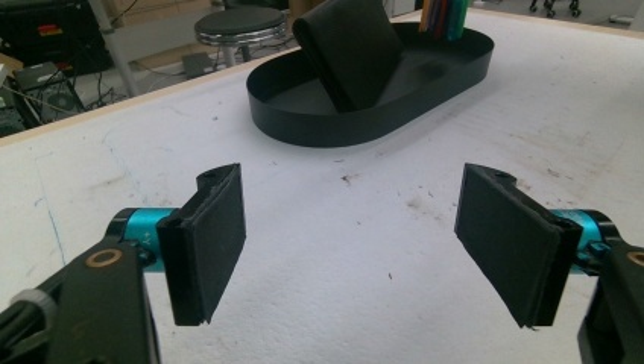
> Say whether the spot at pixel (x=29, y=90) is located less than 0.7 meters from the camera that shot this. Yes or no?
no
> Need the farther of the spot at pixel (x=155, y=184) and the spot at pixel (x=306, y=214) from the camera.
the spot at pixel (x=155, y=184)
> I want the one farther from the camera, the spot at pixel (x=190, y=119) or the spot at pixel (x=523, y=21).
the spot at pixel (x=523, y=21)
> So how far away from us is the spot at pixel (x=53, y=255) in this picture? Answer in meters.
0.191 meters
